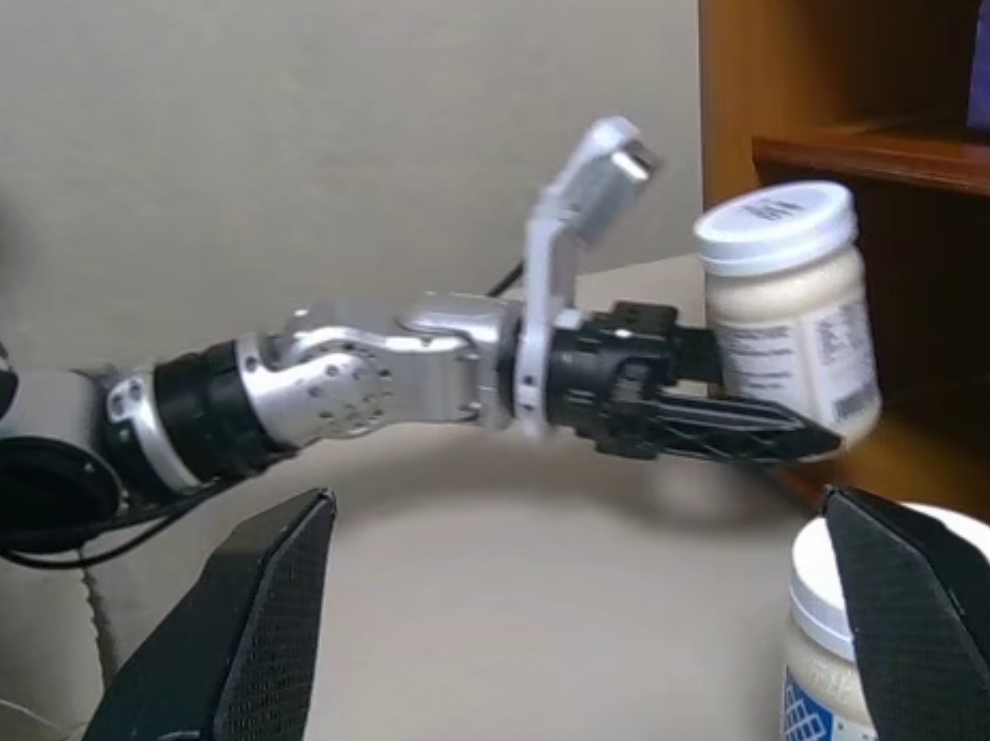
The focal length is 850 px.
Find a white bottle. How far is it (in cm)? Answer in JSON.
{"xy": [776, 249], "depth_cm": 29.1}
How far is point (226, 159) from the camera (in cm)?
89.4
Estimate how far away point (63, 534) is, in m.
0.353
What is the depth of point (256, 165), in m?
0.902
